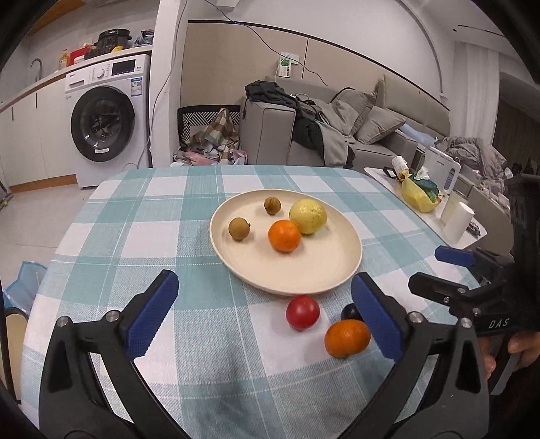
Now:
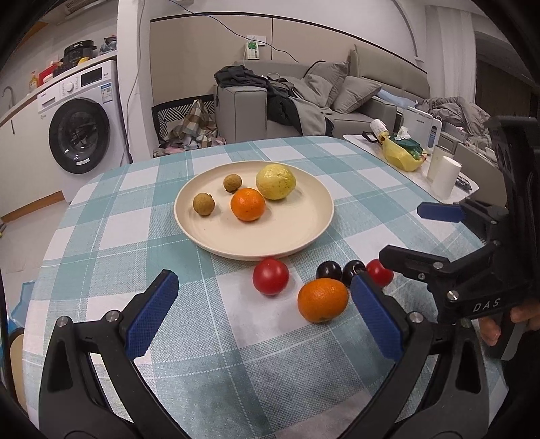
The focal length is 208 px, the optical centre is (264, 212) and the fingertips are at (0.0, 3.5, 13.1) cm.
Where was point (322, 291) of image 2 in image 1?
[351, 331]
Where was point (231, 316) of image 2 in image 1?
[261, 345]
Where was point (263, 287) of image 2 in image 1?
[296, 322]
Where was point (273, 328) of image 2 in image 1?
[300, 360]
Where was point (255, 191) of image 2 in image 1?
[292, 225]
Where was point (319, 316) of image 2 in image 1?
[343, 353]
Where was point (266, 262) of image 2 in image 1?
[301, 300]
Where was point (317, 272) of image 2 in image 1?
[342, 311]
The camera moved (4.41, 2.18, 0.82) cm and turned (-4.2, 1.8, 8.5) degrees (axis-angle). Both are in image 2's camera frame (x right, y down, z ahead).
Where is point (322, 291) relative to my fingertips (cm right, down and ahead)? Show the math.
Match in image 1: (351, 331)
Lens distortion: too large to triangulate
Depth by eye: about 16.7 cm
Right of the camera: about 5.0 cm
Down from the camera: about 6.9 cm
From the fingertips = (right, down, depth) - fingertips = (5.0, 6.9, 16.7) - (0.0, 3.5, 13.1) = (5.0, 3.4, 3.6) cm
Between the fingers? no
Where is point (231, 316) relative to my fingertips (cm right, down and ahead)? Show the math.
Match in image 1: (261, 345)
Lens distortion: too large to triangulate
Depth by eye: about 18.9 cm
Right of the camera: about -3.3 cm
Down from the camera: about 10.5 cm
From the fingertips = (right, down, depth) - fingertips = (-3.3, 10.5, 18.9) - (0.0, 3.5, 13.1) = (-3.3, 7.0, 5.8) cm
Between the fingers? no
